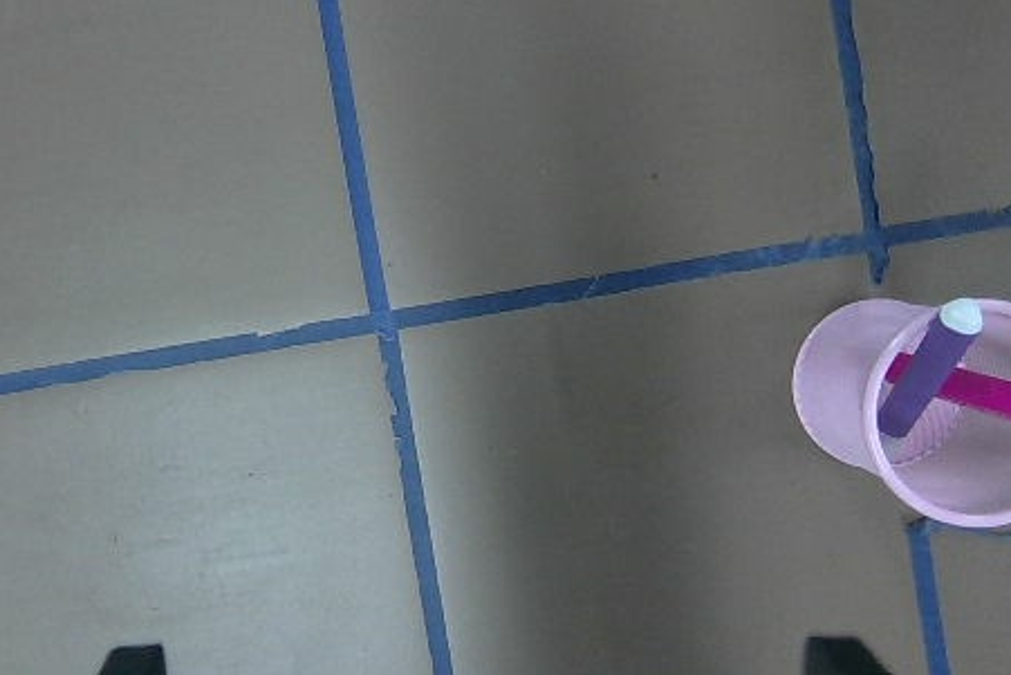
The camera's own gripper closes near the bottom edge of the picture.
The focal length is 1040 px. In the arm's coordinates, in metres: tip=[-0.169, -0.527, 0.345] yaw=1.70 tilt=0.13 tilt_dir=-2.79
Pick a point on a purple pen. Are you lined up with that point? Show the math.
Purple pen: pixel (958, 324)
Where the gripper would land: (451, 412)
Error right in the picture ~ 0.192 m
Error up in the picture ~ 0.043 m
Picture right, in the arm's axes = (cos(yaw), sin(yaw)) = (cos(1.70), sin(1.70)) = (-0.129, 0.992)
Picture up, in the arm's axes = (-sin(yaw), cos(yaw)) = (-0.992, -0.129)
Move = error right * picture right + error up * picture up = 0.192 * (-0.129, 0.992) + 0.043 * (-0.992, -0.129) = (-0.067, 0.185) m
New position = tip + move = (-0.169, -0.527) + (-0.067, 0.185) = (-0.236, -0.342) m
Length of the move = sqrt((-0.067)**2 + 0.185**2) = 0.197 m
Lined up (within 0.02 m)? 0.197 >= 0.02, so no
